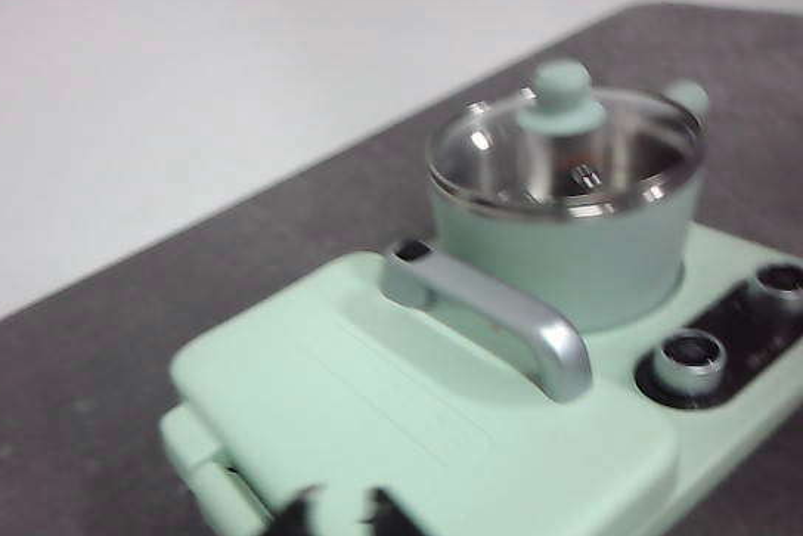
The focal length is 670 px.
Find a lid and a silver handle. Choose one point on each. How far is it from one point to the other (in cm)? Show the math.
Lid: at (569, 148), depth: about 38.4 cm
Silver handle: at (421, 273), depth: about 36.6 cm
Offset across the image: about 11.3 cm
Depth offset = 38.4 - 36.6 = 1.8 cm
Straight-line distance = sqrt(offset across the image^2 + depth offset^2) = sqrt(11.3^2 + 1.8^2) = 11.4 cm
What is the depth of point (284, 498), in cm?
31.4
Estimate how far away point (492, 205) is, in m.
0.36
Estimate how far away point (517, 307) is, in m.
0.32
